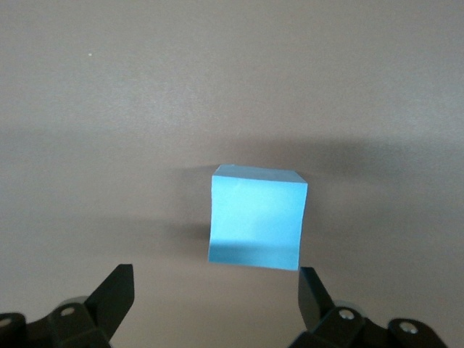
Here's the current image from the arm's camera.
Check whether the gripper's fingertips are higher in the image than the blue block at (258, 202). No.
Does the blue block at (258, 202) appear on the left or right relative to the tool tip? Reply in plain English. Aligning the TCP with the blue block at (258, 202) requires a shift to the right.
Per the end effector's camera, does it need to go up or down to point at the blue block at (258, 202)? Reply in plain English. To aim directly at the blue block at (258, 202), the end effector must shift, in its own camera frame, up.
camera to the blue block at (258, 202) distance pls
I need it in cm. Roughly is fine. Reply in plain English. Along the camera's viewing axis, the blue block at (258, 202) is 17 cm out.
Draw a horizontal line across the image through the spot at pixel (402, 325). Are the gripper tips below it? No.
